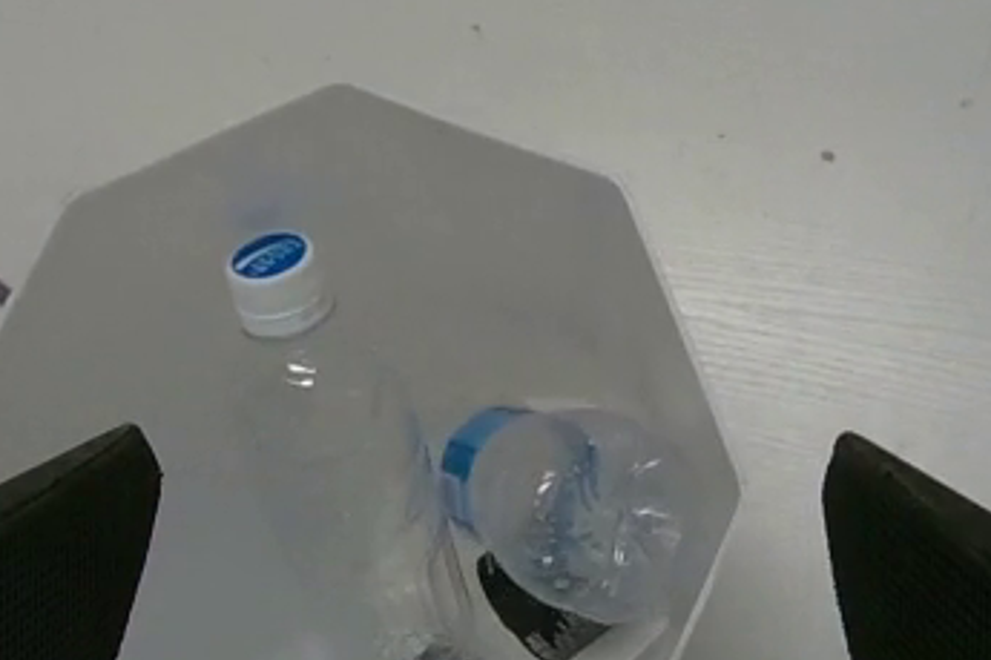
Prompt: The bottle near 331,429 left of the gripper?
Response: yes

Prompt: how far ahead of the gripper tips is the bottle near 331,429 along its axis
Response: 0.160 metres

